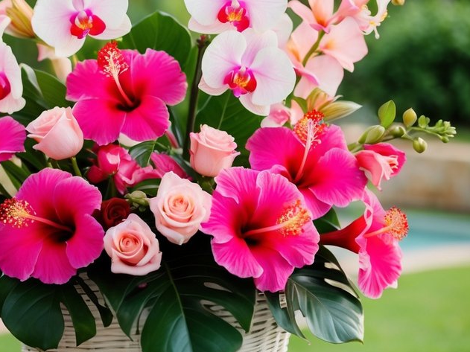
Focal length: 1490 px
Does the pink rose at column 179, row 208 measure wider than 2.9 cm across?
yep

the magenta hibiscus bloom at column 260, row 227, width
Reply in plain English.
12 cm, roughly.

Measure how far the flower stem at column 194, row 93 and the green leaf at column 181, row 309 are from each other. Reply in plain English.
Best guess: 24 cm.

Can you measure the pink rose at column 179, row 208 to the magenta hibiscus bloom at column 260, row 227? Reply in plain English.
9 cm or so.

